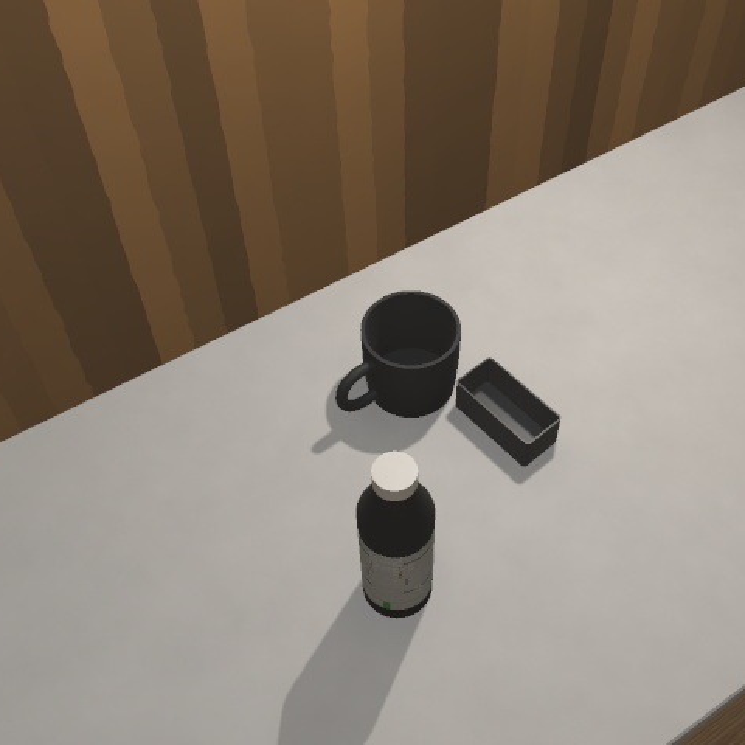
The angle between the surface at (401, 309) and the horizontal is 89 deg.
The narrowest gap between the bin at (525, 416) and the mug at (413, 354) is 0.5 centimetres.
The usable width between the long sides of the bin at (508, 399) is 3.8 centimetres.
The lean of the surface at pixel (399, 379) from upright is 1 deg.
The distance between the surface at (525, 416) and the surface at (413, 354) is 11.8 centimetres.
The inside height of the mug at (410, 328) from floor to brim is 7.2 centimetres.
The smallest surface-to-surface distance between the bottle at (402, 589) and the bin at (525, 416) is 12.3 centimetres.
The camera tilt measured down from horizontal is 53 deg.
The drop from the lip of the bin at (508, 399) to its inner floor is 3.3 centimetres.
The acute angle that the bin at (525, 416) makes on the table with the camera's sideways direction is 50 deg.
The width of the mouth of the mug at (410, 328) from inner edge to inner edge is 7.7 centimetres.
